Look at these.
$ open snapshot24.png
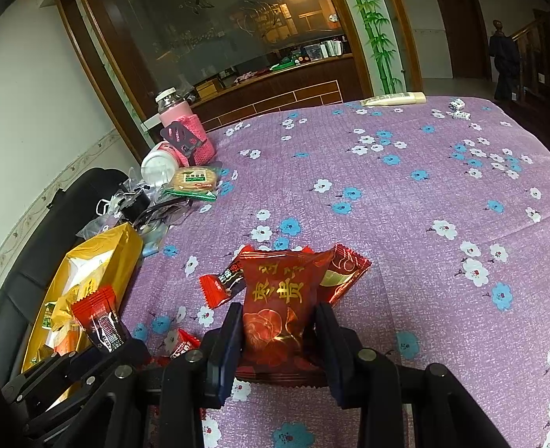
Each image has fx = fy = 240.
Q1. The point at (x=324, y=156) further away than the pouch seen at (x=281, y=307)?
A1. Yes.

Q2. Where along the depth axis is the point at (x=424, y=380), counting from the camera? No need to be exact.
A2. 2 inches.

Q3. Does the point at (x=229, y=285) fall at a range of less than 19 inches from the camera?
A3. Yes.

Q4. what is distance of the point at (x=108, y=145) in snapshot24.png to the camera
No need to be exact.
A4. 56 inches.

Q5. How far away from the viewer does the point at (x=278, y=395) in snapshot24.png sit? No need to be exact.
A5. 5 inches.

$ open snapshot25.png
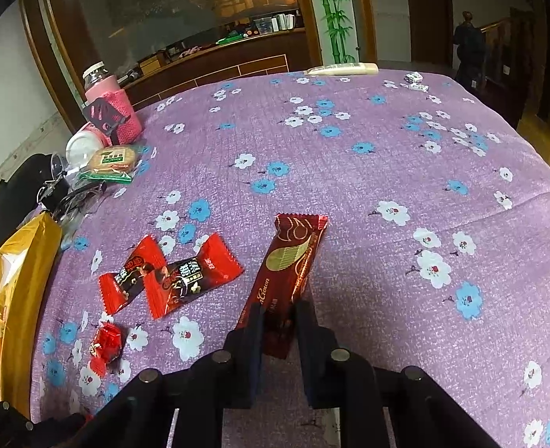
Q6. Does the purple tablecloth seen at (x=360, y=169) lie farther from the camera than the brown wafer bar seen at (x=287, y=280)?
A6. Yes.

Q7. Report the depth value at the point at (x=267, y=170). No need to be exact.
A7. 8 inches.

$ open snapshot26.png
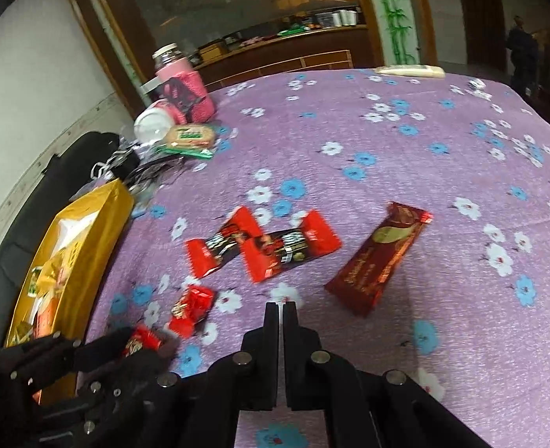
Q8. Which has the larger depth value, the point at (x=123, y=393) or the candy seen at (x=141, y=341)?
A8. The candy seen at (x=141, y=341).

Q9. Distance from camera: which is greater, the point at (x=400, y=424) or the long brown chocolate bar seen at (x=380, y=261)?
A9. The long brown chocolate bar seen at (x=380, y=261).

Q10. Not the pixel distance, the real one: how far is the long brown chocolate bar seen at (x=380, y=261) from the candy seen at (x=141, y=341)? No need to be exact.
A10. 7 inches.

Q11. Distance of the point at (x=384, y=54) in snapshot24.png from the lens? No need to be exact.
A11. 35 inches.

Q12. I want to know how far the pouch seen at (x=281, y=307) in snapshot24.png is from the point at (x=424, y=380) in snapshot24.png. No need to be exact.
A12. 3 inches.

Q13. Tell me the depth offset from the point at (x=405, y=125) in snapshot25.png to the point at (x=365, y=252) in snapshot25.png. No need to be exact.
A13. -3 inches.

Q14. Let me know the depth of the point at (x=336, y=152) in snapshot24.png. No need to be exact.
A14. 13 inches.

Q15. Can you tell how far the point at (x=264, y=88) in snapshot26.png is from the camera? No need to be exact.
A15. 18 inches.

